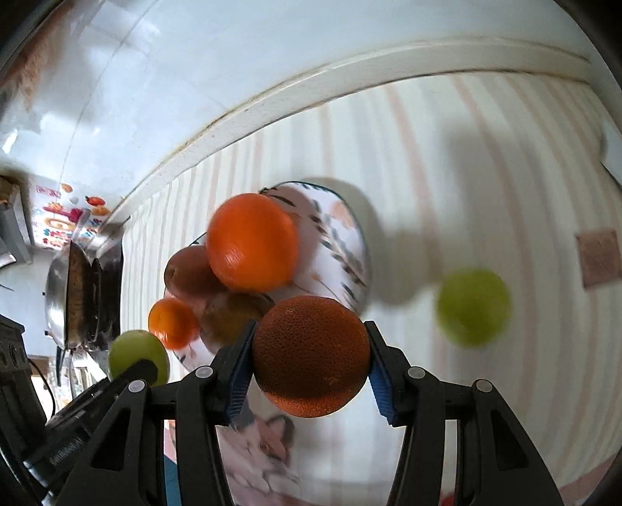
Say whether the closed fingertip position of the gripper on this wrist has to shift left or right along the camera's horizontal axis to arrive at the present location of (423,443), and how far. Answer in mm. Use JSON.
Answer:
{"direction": "right", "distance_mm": 27}

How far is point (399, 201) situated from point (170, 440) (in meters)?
0.52

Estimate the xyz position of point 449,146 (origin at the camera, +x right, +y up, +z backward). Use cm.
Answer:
(12.7, 10.7, -17.2)

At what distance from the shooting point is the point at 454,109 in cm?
17.1

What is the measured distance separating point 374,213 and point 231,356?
0.534 feet

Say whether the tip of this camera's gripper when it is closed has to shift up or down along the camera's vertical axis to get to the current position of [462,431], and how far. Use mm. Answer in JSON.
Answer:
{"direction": "down", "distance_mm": 18}

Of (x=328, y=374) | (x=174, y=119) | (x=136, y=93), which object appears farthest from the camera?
(x=174, y=119)

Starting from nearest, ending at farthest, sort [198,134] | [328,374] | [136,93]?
[328,374] → [136,93] → [198,134]

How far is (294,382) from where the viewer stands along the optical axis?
0.263ft

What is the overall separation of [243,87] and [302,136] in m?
0.10

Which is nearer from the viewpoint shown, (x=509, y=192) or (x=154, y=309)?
(x=509, y=192)

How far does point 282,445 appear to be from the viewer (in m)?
0.20

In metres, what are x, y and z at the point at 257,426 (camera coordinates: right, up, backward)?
(-0.058, -0.179, -0.219)

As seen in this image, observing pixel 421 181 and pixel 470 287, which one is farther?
pixel 421 181

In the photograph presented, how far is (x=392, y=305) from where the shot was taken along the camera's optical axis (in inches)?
7.09

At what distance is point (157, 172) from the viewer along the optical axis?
0.35 m

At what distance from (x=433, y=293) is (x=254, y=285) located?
0.14 meters

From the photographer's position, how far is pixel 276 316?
0.09 m

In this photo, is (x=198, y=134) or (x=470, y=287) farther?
(x=198, y=134)

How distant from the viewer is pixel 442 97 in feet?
0.58

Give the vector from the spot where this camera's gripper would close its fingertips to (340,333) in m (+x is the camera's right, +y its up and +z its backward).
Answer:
(0.010, 0.011, 0.044)

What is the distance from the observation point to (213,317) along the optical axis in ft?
0.60

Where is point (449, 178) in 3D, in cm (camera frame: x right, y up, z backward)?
(11.9, 7.3, -17.0)

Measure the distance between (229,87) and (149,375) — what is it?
30.5 cm

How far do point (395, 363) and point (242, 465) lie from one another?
286mm

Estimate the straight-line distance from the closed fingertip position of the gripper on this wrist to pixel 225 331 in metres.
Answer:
0.08

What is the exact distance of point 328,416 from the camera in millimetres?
186
